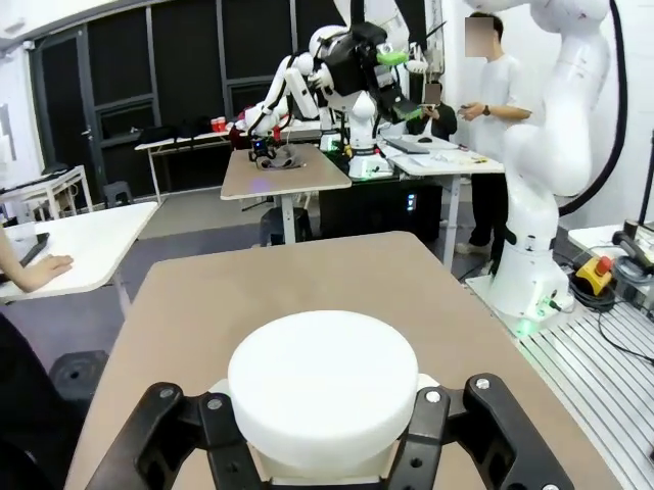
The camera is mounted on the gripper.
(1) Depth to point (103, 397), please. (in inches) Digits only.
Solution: 16.3
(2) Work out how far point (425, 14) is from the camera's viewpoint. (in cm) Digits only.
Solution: 394.8
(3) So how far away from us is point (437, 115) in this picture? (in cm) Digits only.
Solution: 357.8
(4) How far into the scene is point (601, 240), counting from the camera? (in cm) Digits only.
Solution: 91.5
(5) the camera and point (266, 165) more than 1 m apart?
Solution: Yep
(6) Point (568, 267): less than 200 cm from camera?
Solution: Yep
